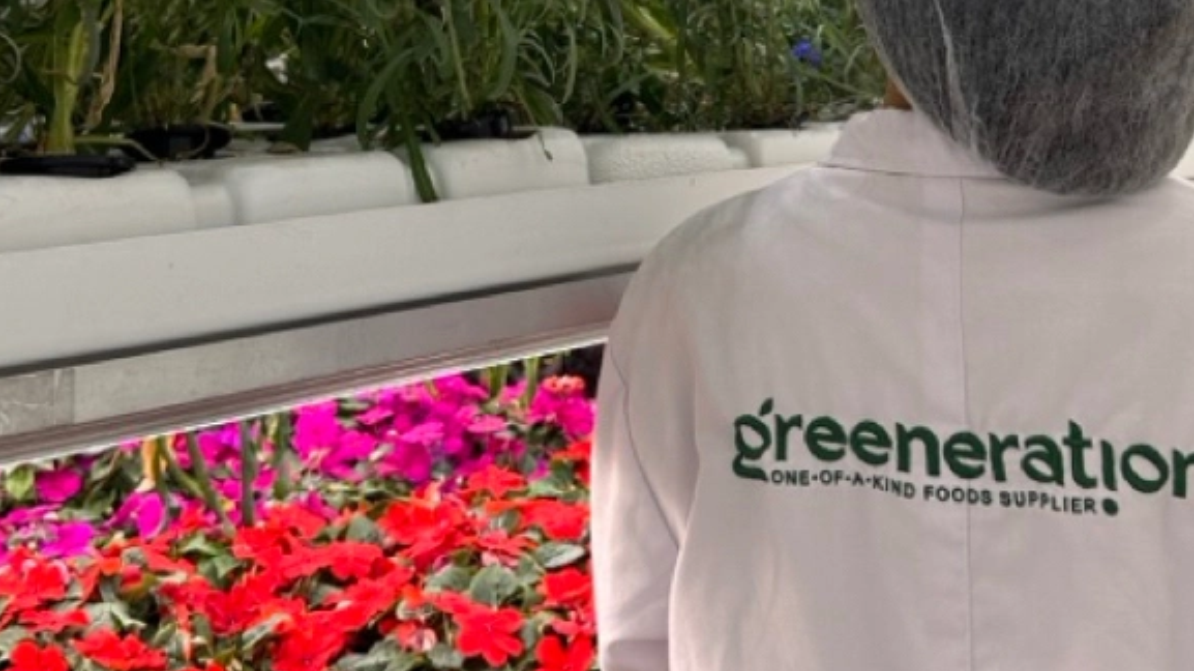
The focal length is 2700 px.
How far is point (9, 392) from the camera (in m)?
1.15
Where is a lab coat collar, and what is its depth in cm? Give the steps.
Position in the image: (917, 154)
Edges: (841, 133), (1081, 199)
Size in pixels = sqrt((1081 - 841)^2 + (199 - 133)^2) = 249 px
Physical size: about 12.8 cm
Depth = focal length * physical size / size in pixels = 2700 * 12.8 / 249 = 138.8 cm
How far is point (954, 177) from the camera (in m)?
1.36
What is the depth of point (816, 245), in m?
1.38
